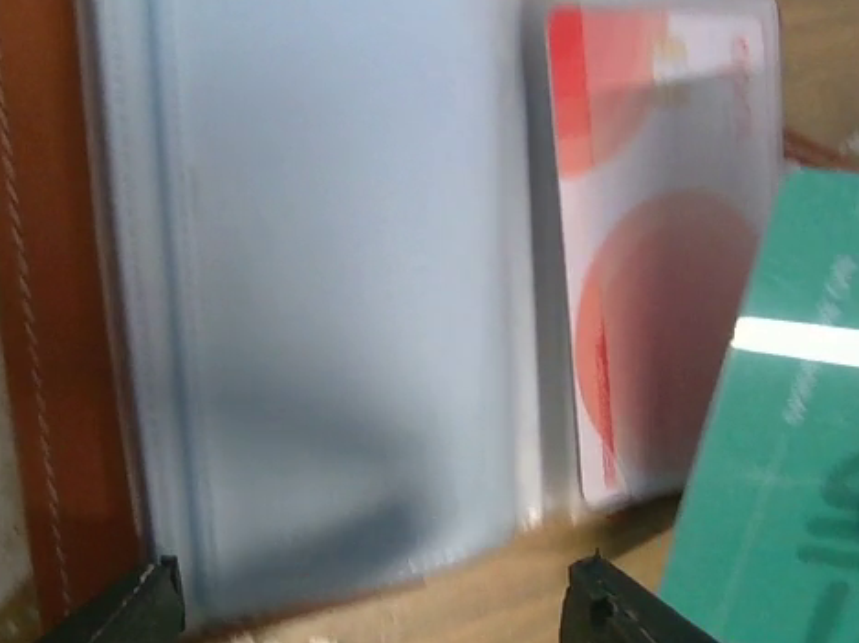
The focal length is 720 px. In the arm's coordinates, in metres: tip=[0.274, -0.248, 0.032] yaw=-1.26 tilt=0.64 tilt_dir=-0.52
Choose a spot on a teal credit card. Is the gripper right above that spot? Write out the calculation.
Teal credit card: pixel (834, 398)
Spot straight below the gripper: (333, 581)
Offset right in the image ≈ 0.074 m
Offset up in the image ≈ 0.025 m
Image right, in the arm's axes = (cos(yaw), sin(yaw)) = (cos(-1.26), sin(-1.26)) = (0.306, -0.952)
Image up, in the arm's axes = (-sin(yaw), cos(yaw)) = (0.952, 0.306)
Move = offset right · image right + offset up · image up = 0.074 · (0.306, -0.952) + 0.025 · (0.952, 0.306) = (0.046, -0.063) m
Goal = tip + move = (0.274, -0.248) + (0.046, -0.063) = (0.320, -0.311) m
Distance to move = √(0.046² + (-0.063)²) = 0.078 m
Lined up (within 0.02 m)? 0.078 ≥ 0.02, so no
